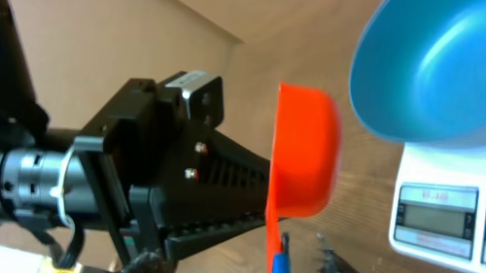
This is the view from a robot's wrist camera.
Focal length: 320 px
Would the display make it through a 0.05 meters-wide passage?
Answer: yep
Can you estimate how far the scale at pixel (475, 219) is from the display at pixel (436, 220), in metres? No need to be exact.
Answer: As the crow flies, the display at pixel (436, 220) to the scale at pixel (475, 219) is 0.03 meters.
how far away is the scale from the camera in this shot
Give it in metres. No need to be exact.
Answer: The scale is at a depth of 0.24 meters.
